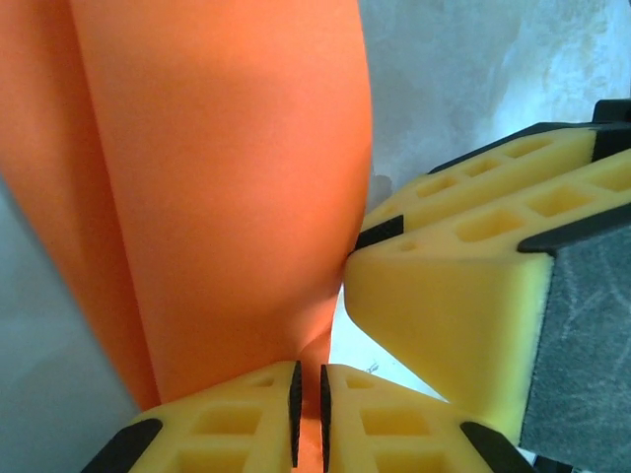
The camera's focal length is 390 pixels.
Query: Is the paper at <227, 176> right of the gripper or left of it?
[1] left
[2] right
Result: [1] left
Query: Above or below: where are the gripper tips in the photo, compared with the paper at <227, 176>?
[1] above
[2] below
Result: [2] below
